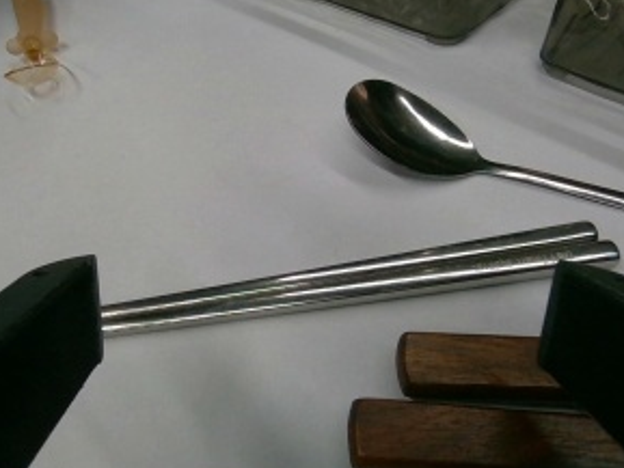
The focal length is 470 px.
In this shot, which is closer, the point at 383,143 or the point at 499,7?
the point at 383,143

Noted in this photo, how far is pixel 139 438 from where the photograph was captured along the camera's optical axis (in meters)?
0.119

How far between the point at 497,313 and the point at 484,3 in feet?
0.480

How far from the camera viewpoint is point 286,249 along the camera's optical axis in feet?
0.500

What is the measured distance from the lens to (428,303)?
5.33 inches

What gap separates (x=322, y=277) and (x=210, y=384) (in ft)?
0.148

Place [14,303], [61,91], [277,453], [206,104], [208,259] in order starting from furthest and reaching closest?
[61,91] > [206,104] > [208,259] > [277,453] > [14,303]

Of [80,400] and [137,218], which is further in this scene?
[137,218]

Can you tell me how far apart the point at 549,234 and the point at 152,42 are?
0.214 metres

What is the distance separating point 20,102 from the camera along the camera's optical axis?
22.8 cm

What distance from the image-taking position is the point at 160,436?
0.119 m

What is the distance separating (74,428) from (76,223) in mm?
79

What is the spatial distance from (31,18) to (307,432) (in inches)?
11.23

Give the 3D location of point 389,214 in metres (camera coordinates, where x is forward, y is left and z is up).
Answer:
(0.157, -0.025, 0.006)

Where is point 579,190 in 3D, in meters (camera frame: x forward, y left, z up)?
(0.154, -0.083, 0.013)

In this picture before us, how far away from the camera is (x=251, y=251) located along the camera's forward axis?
0.154m

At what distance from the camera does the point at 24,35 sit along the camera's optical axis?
0.257 m

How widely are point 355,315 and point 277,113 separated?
0.100 m

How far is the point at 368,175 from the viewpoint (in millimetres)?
169

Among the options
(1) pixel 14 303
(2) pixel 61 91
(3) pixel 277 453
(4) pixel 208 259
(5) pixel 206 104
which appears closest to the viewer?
(1) pixel 14 303

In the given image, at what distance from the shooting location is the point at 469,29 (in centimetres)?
21.2

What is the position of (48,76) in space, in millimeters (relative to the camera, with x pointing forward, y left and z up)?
(239, 141, 84)

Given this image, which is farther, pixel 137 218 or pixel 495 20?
pixel 495 20
